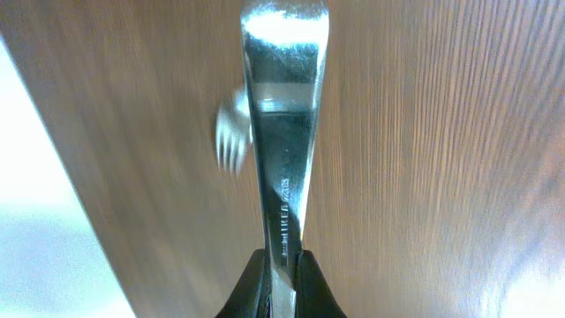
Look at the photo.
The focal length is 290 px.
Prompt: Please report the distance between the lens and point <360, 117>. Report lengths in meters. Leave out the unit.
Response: 0.195

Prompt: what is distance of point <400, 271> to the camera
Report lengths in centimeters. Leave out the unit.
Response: 23.8

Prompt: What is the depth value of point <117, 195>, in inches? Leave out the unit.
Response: 11.5

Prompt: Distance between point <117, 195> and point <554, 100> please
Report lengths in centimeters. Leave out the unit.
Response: 35.6

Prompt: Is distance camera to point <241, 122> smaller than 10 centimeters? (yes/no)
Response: no

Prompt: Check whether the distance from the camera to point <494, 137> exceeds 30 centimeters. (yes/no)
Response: no

